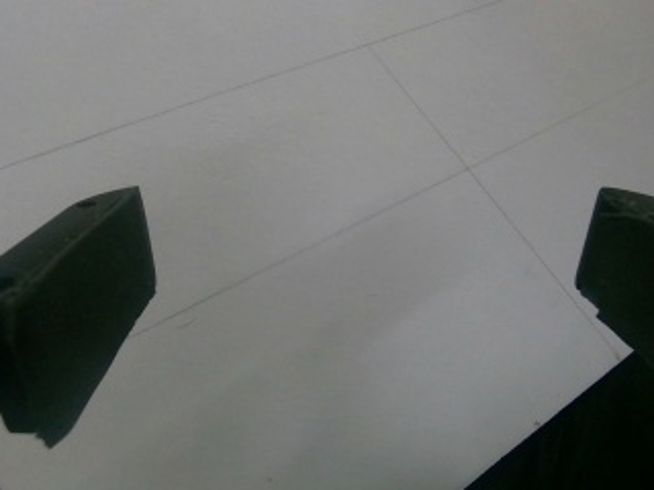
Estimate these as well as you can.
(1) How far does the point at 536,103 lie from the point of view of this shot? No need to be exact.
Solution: 24cm
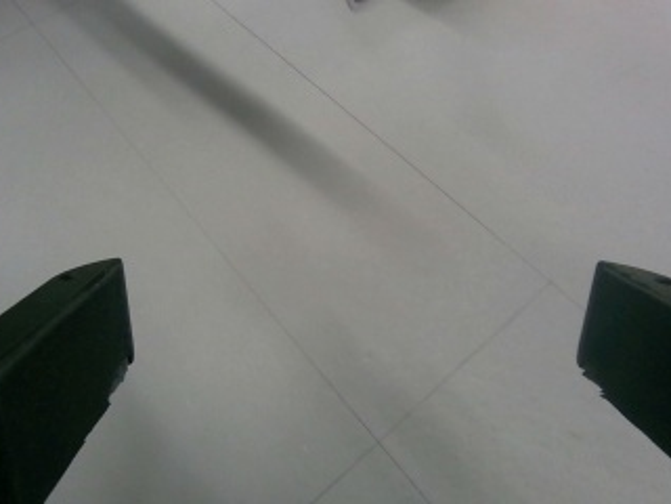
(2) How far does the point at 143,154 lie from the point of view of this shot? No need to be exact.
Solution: 22cm
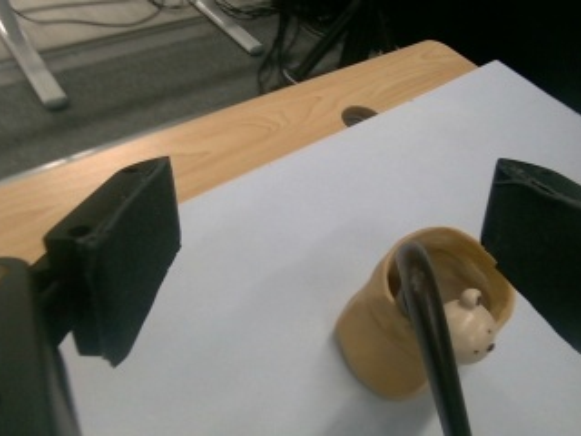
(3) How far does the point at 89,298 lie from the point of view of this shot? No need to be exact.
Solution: 7cm
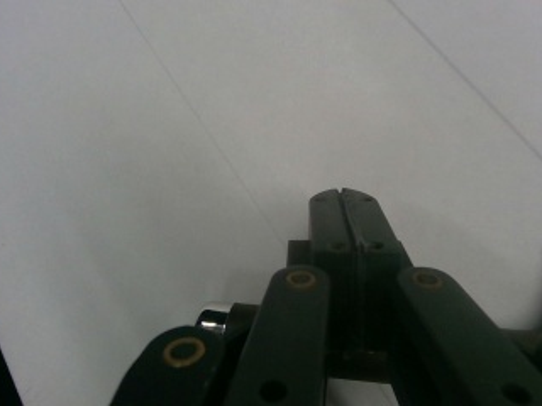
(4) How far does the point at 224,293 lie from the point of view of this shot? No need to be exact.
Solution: 13cm
